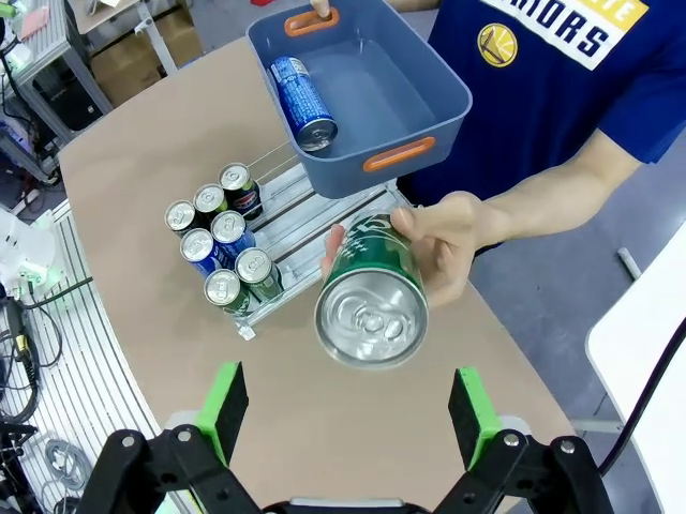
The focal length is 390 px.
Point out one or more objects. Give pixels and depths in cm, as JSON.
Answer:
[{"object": "dispenser", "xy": [312, 221], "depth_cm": 69.1}]

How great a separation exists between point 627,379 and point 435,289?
61.0 centimetres

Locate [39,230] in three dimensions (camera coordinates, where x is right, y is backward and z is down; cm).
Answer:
(-78.3, -77.6, -9.0)

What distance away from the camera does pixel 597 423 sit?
0.814 metres

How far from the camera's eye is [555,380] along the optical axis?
58.46 inches

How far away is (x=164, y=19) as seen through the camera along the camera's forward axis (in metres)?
1.595

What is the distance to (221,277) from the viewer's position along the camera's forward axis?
1.692ft

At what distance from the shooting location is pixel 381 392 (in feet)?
1.962

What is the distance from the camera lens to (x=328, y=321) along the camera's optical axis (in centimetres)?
21.0

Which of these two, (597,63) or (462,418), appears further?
(597,63)

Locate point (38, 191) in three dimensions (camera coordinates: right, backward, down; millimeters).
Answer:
(-1754, -1703, -431)

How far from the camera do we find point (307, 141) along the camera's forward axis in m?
0.426

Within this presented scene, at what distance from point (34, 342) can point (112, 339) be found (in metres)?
0.269

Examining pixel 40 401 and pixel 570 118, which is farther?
pixel 40 401

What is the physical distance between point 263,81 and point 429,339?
668mm

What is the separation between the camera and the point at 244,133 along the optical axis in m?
0.763

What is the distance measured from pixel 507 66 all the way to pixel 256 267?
1.460ft

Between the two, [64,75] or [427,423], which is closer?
[427,423]
